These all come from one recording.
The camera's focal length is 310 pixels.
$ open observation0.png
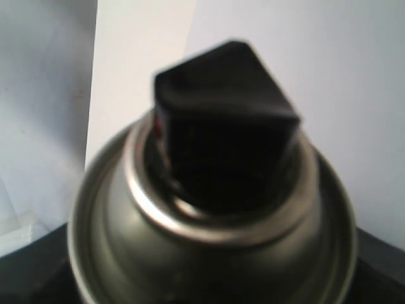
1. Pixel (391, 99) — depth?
4.9 inches
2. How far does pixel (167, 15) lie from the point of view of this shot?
8.7 inches
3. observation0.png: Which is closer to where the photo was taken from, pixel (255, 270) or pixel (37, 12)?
pixel (255, 270)
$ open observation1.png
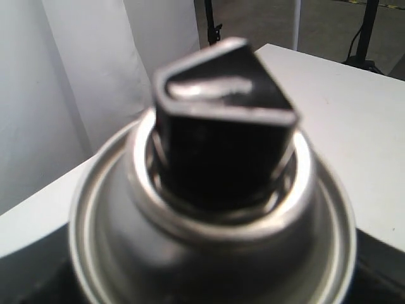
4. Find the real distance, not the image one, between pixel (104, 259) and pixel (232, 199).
1.3 inches
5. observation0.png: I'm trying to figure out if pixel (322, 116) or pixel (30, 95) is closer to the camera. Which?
pixel (322, 116)
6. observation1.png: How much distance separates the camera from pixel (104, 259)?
2.8 inches
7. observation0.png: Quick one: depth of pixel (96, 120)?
13.8 inches
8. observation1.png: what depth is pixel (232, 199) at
2.7 inches
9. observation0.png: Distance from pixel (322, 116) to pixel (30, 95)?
16.8 inches
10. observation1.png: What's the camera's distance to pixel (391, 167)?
15.7 inches
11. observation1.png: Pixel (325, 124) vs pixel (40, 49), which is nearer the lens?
pixel (325, 124)
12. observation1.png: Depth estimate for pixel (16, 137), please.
22.6 inches
